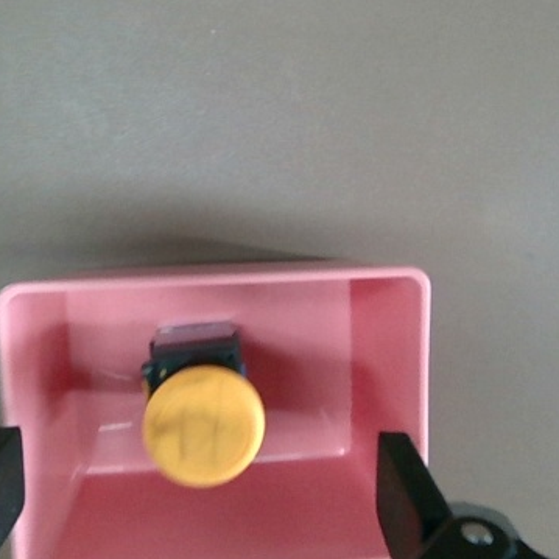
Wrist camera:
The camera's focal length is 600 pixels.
For my lab report, what is the width of the yellow button?
Answer:
3.7 cm
the pink bin or the yellow button nearer to camera
Answer:
the yellow button
